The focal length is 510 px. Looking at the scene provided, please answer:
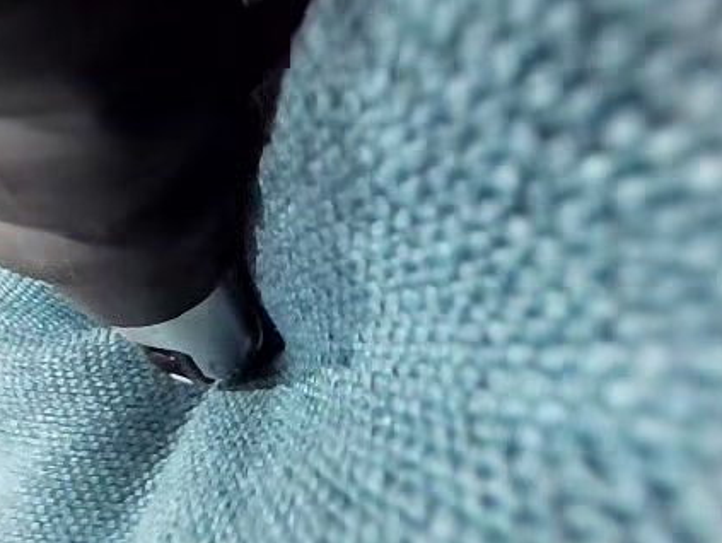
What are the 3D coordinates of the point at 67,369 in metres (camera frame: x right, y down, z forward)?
(-0.055, 0.018, 0.089)

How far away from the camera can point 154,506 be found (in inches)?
3.25

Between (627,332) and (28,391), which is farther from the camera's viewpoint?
(28,391)

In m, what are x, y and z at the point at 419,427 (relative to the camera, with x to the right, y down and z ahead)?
(0.006, 0.017, 0.057)

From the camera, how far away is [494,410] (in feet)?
0.17

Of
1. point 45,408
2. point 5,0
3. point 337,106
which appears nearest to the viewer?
point 5,0

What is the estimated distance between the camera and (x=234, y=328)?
7.9 cm

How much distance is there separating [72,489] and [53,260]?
0.05 m

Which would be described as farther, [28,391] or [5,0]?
[28,391]

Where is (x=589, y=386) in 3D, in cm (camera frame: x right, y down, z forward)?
(1.9, 1.0, 4.8)

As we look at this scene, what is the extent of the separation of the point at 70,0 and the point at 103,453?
7.7 centimetres

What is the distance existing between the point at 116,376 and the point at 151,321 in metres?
0.02

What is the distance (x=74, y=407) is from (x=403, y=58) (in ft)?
0.27

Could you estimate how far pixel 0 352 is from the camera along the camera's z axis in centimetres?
9.1

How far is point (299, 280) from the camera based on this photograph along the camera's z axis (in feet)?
0.23

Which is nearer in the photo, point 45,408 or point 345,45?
point 345,45

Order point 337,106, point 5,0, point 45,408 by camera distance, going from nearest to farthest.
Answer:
point 5,0
point 337,106
point 45,408

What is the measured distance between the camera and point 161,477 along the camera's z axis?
0.285 feet

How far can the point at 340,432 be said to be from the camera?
6.5 centimetres

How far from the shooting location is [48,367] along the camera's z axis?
0.09 m

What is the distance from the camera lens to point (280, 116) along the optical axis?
6.2 cm

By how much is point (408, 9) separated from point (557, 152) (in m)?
0.02
